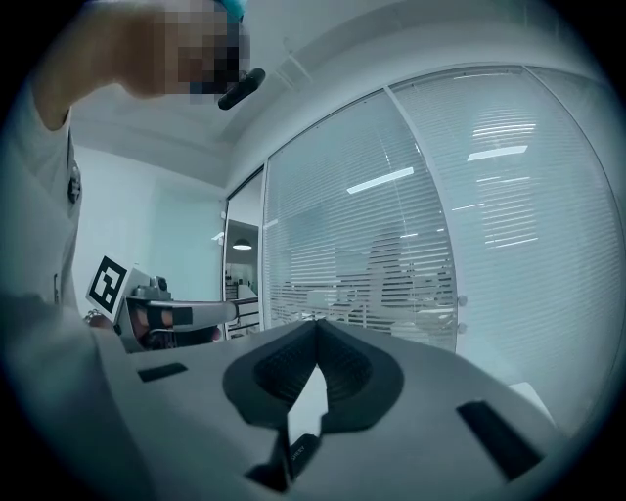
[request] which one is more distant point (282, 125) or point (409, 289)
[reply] point (282, 125)
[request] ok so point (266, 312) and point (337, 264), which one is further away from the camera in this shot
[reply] point (266, 312)
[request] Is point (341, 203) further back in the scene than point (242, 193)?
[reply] no
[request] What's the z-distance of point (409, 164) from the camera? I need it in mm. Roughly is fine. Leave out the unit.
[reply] 538
